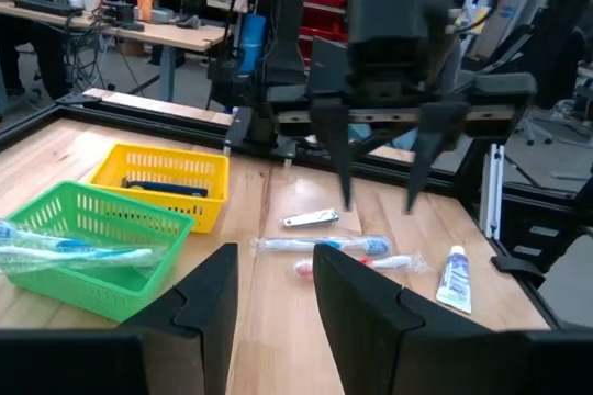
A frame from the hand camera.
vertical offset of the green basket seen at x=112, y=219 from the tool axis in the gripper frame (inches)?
down 3.7 in
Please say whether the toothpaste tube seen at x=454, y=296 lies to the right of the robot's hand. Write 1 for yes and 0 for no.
1
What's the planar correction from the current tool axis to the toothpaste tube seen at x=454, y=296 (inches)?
right 8.8 in, then down 7.1 in
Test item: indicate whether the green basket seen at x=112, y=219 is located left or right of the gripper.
left
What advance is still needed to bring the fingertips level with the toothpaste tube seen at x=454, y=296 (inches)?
9.4 in
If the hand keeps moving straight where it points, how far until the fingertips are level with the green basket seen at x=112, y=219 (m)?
0.254 m
